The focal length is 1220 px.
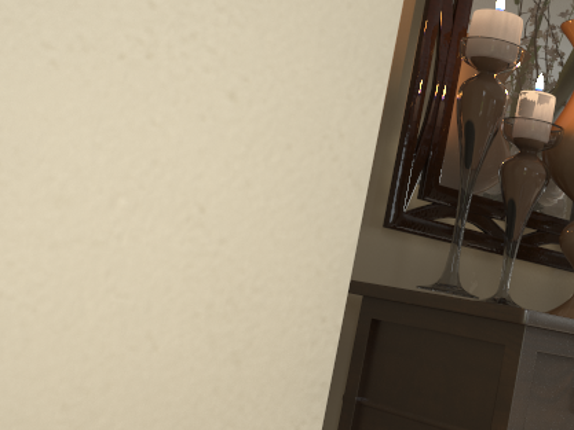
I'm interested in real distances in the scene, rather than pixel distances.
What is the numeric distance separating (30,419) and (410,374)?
149 centimetres

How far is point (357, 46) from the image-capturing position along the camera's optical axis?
1.65ft

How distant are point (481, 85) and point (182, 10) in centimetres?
151

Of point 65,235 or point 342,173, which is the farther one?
point 342,173

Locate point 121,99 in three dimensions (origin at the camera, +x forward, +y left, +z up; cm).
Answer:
(45, 6, 4)

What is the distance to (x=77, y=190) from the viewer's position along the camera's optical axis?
44cm

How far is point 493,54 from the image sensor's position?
6.30 ft

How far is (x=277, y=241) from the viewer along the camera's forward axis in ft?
1.60

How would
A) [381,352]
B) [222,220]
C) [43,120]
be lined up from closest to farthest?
[43,120] < [222,220] < [381,352]

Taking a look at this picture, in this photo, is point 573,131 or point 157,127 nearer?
point 157,127

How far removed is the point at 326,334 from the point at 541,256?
184cm

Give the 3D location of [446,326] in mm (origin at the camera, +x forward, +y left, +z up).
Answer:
(1831, -241, -168)

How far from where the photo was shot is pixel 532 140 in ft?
6.52

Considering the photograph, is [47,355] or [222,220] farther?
[222,220]

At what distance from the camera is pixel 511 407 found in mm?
1686

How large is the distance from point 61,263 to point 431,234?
5.65 feet

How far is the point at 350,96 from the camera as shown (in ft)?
1.65

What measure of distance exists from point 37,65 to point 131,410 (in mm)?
130

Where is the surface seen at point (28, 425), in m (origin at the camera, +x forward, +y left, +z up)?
(0.44, 0.09, -0.07)

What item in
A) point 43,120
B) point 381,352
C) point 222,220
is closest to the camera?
point 43,120

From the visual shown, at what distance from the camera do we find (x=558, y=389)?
1.75 metres

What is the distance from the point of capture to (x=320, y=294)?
0.50 m

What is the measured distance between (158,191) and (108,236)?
3 cm
